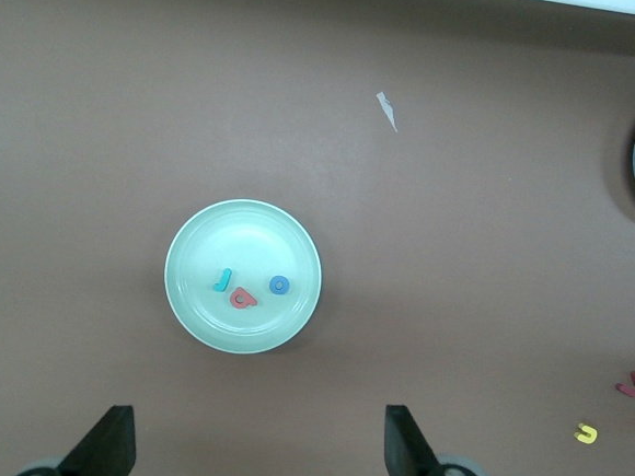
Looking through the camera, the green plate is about 0.557 metres away.
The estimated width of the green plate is 0.199 metres.
